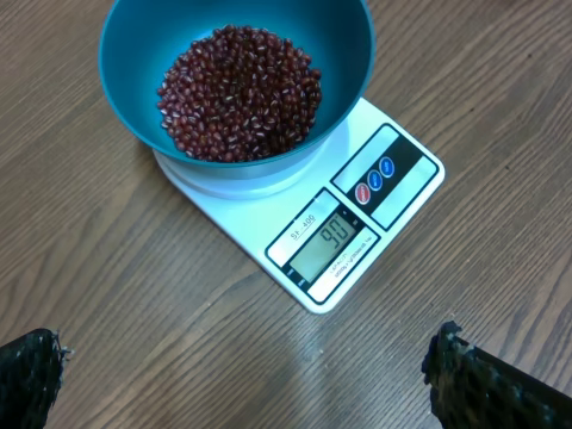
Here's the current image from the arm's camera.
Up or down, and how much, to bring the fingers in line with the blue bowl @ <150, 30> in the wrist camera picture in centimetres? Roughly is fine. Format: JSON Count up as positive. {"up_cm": 7}
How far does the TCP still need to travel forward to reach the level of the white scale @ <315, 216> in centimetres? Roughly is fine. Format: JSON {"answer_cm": 18}
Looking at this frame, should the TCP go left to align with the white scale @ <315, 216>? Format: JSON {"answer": false}
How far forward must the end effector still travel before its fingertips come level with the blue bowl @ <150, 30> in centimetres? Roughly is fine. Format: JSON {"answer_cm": 24}
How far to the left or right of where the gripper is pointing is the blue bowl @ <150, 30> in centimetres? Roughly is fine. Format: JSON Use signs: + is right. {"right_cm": -7}
